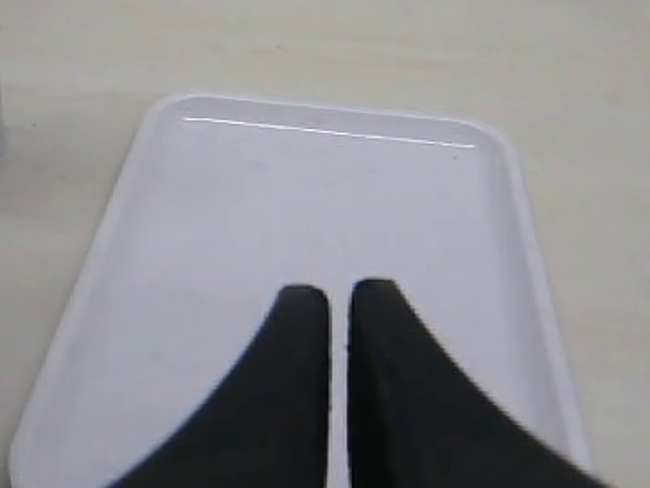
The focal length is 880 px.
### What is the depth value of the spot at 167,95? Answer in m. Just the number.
0.483

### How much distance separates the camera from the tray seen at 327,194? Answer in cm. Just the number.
44.6

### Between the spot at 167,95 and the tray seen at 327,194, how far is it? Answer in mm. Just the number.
111

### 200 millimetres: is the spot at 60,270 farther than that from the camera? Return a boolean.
true

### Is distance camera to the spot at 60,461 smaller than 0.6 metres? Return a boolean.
true

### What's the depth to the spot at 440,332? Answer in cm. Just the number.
38.2

